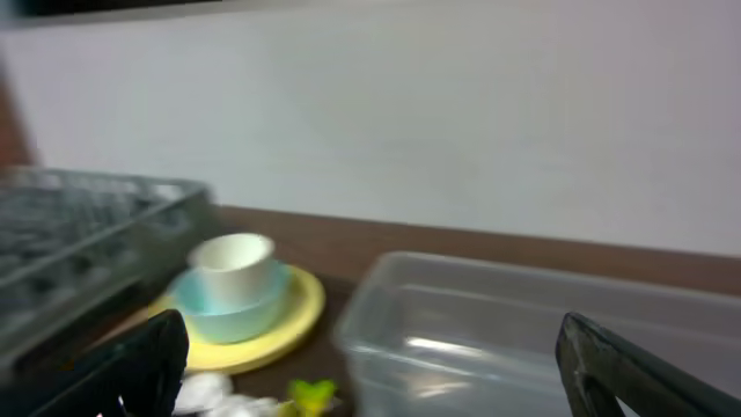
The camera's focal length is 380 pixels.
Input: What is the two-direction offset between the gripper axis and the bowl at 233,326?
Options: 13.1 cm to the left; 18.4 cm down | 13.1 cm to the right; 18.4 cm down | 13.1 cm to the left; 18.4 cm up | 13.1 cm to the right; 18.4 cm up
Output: 13.1 cm to the left; 18.4 cm down
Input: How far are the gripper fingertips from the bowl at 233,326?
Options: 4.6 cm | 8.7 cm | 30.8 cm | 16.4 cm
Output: 30.8 cm
